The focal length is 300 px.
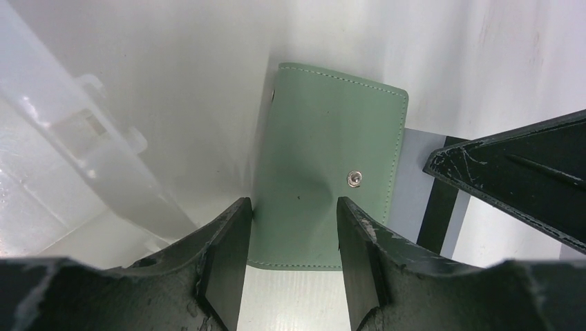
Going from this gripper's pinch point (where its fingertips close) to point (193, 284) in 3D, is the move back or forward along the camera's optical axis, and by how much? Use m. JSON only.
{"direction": "back", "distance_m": 0.085}

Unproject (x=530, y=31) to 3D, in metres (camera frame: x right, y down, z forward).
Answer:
(0.218, -0.127, 0.278)

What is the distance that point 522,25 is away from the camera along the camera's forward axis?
0.883 feet

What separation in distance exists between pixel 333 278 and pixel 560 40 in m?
0.34

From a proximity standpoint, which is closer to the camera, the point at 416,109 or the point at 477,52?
the point at 416,109

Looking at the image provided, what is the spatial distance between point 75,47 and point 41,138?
3.7 cm

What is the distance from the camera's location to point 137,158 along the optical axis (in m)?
0.13

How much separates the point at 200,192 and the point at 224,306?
6.5cm

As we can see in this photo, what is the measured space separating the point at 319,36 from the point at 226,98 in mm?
64

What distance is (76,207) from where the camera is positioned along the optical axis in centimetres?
11.9

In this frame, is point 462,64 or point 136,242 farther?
point 462,64

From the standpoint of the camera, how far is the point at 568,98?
0.34 metres

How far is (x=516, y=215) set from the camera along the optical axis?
0.13 meters

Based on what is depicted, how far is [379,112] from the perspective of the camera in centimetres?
15.9

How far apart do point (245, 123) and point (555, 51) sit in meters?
0.35

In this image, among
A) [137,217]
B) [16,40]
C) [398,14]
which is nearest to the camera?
[16,40]

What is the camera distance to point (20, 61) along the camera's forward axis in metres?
0.10

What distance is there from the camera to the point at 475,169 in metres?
0.14

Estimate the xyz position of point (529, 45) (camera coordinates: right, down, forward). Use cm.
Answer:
(22.0, -11.5, 28.0)

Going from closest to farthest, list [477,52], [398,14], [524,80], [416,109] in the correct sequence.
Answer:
[398,14]
[416,109]
[477,52]
[524,80]

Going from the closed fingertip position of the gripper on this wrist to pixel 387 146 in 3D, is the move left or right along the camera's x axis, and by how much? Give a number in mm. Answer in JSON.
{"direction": "right", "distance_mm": 51}

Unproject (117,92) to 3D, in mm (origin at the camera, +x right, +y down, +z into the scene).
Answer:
(-73, -30, 120)

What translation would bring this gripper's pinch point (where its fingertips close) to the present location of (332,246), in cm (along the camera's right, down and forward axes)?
(2.0, 2.4, 0.8)

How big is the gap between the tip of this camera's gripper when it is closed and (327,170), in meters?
0.02

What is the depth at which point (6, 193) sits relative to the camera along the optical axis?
0.353 ft

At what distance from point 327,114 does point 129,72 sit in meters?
0.09

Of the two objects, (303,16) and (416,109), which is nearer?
(303,16)
